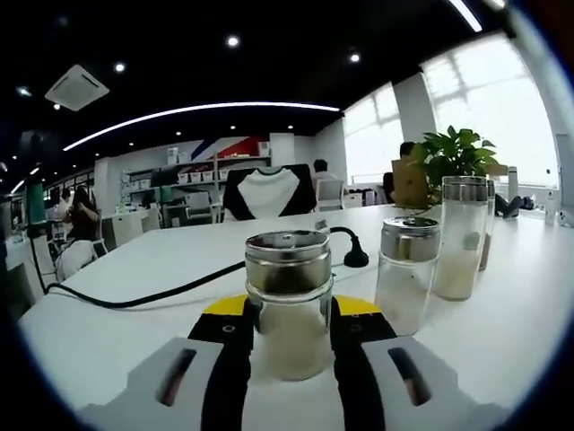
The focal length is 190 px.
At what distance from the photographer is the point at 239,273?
10.32 inches

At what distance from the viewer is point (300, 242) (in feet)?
0.303

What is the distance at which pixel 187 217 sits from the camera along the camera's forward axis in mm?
3439

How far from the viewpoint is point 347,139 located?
387.4cm

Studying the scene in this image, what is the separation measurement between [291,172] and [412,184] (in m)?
0.608

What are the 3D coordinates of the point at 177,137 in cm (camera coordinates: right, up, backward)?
(-319.3, 210.2, -417.8)

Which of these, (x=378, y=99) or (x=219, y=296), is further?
(x=378, y=99)

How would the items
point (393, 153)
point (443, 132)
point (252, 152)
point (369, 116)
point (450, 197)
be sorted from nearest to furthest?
point (450, 197) < point (443, 132) < point (393, 153) < point (369, 116) < point (252, 152)

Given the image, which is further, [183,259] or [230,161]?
[230,161]

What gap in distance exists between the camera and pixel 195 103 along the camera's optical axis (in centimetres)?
306.5

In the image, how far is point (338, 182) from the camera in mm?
2514

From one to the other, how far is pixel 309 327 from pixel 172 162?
5175mm

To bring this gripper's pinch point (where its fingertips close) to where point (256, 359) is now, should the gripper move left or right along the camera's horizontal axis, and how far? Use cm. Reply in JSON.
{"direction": "left", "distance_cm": 2.2}

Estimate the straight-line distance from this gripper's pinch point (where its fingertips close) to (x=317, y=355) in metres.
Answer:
0.052

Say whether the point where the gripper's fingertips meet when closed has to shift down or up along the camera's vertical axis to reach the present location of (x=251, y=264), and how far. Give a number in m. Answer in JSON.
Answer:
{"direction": "up", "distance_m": 0.026}

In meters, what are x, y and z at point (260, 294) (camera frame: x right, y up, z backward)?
(-0.016, -0.039, -0.085)

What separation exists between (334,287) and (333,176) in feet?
8.518

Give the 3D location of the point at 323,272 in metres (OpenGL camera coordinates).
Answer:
(0.015, -0.029, -0.090)

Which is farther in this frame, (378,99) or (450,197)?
(378,99)

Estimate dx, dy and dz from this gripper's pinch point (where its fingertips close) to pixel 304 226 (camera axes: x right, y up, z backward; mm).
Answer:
(38, 12, -461)

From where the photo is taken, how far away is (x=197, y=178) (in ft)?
14.175

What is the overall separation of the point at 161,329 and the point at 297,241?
159 millimetres

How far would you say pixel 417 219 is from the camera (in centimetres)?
12.0

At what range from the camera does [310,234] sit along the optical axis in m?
0.106

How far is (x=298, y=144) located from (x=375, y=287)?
17.789 ft

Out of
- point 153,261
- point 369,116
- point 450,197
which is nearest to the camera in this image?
point 450,197

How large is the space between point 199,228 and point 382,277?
2.287ft
